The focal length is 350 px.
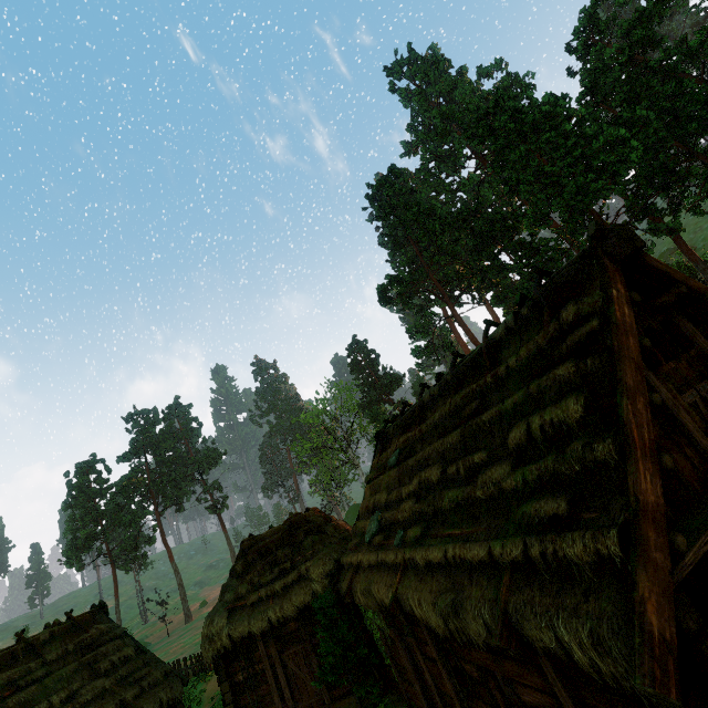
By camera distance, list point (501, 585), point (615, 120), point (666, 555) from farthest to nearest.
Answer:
point (615, 120), point (501, 585), point (666, 555)

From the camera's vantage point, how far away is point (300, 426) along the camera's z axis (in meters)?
74.1

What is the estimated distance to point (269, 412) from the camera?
3113 inches

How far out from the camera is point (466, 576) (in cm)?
616

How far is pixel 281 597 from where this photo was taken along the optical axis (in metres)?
14.0

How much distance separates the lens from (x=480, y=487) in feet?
22.1

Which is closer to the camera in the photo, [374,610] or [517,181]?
[374,610]

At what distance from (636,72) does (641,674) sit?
4147 centimetres

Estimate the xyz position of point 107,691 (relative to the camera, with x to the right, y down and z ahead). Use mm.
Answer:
(-9903, 13597, 14242)

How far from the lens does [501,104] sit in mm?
31219

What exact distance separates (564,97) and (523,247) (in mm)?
11736

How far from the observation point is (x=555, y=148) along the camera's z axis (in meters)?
28.5

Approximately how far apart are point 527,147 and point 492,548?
3296 centimetres

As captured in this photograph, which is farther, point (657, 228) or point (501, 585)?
point (657, 228)

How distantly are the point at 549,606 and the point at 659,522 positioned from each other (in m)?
1.65

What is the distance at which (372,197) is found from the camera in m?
43.4

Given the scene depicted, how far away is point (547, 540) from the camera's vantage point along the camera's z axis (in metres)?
4.59

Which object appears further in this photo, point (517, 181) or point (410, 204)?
point (410, 204)

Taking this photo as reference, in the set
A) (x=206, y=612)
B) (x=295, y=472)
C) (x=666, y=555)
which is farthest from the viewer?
(x=295, y=472)

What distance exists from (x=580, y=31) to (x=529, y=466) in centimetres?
4390

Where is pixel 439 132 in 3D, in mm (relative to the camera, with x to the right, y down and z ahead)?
(10520, -27216, 43438)

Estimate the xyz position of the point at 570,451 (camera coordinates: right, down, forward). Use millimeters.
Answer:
(3028, 1371, 4957)

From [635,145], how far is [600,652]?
102ft
